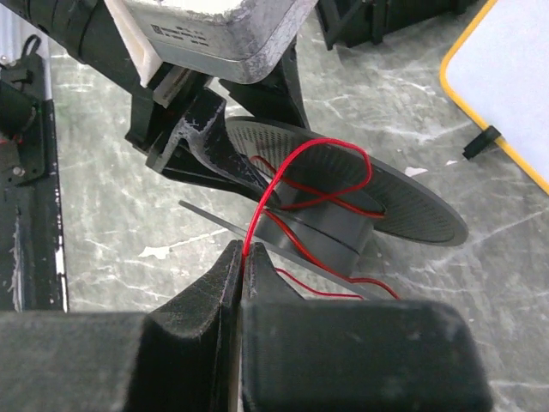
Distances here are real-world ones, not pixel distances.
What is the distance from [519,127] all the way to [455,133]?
6.1 centimetres

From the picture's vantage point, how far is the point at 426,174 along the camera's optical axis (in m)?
0.38

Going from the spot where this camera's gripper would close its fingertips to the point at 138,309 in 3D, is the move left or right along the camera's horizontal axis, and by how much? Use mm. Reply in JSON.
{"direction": "left", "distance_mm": 143}

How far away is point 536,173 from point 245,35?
33.3cm

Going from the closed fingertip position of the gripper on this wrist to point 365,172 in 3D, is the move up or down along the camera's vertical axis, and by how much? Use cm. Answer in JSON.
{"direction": "up", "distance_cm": 3.8}

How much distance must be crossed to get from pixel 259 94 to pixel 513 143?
25.4cm

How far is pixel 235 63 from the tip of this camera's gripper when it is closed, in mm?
71

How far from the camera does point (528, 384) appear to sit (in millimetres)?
322

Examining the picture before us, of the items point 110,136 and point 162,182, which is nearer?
point 162,182

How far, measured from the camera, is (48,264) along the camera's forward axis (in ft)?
1.49

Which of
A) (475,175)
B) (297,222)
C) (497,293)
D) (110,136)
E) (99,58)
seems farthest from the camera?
(110,136)

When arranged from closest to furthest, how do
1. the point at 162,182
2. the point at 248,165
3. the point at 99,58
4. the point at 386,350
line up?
the point at 386,350 → the point at 99,58 → the point at 248,165 → the point at 162,182

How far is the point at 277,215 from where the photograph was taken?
260 mm

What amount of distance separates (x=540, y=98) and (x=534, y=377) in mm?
235

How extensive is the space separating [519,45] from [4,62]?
26.16 inches

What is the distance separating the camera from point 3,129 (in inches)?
18.80

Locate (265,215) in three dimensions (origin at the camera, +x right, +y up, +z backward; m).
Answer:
(-0.007, -0.007, -0.264)

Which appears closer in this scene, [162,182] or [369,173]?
[369,173]

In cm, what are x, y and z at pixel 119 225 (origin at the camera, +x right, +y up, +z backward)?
(-18.9, -2.3, -44.5)

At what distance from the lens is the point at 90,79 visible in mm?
508

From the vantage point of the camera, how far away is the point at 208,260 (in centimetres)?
41.0

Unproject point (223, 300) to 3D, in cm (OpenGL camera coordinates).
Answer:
(-1.2, -2.2, -8.5)

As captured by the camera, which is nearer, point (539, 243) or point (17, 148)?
point (539, 243)

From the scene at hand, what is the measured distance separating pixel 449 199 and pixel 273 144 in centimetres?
22.0

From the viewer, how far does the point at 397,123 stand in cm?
39.8

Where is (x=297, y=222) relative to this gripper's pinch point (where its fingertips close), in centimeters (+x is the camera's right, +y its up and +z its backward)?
(2.6, 0.7, -10.4)

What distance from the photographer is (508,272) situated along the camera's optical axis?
0.34 m
